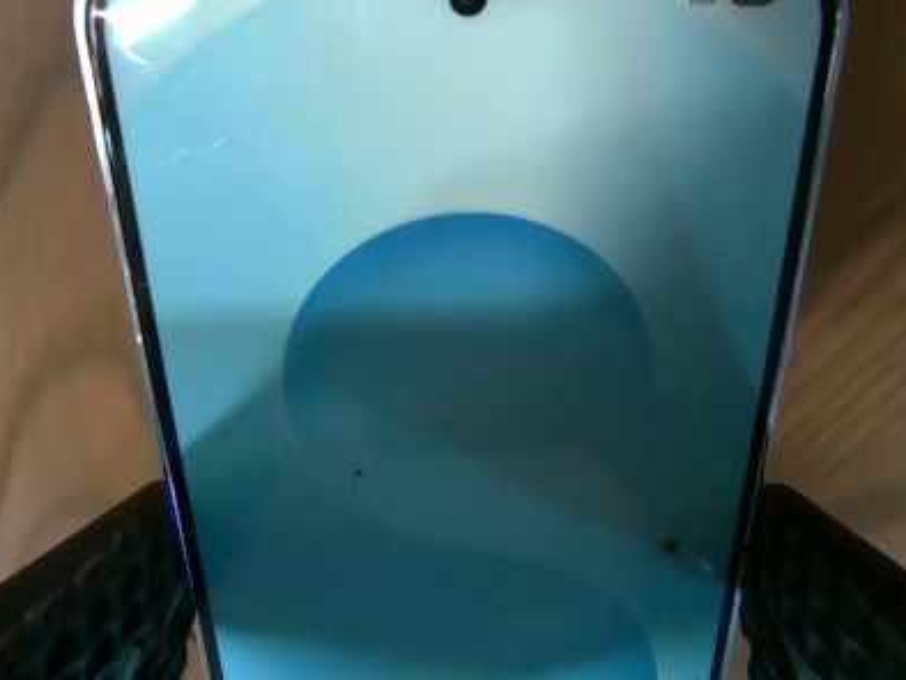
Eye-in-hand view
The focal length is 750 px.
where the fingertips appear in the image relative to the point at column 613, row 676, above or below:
above
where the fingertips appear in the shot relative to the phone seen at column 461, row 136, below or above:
below
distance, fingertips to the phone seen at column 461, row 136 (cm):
5.2
